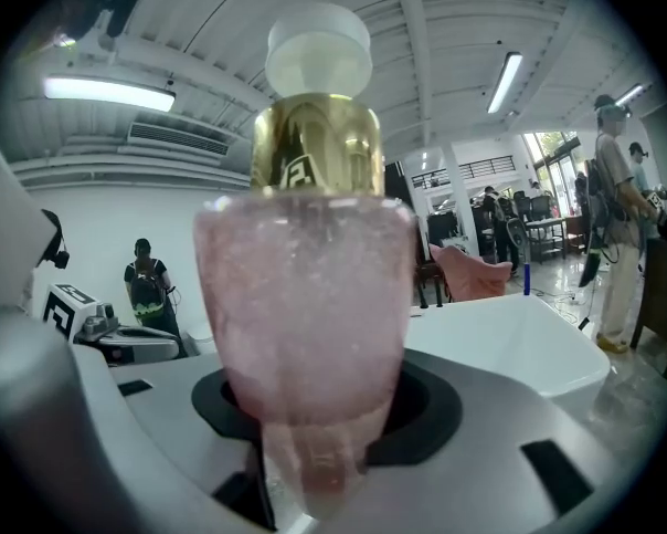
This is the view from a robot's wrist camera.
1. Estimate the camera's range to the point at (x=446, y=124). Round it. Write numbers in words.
Seven feet.
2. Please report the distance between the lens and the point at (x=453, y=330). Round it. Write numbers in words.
Two feet.
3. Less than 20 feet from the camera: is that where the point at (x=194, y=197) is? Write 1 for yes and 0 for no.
1
